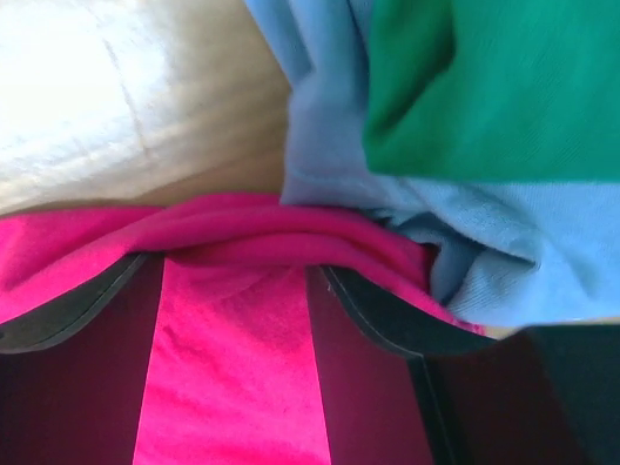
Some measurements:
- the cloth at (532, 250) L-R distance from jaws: right: 7.9 cm
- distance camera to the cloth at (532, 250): 11.7 cm
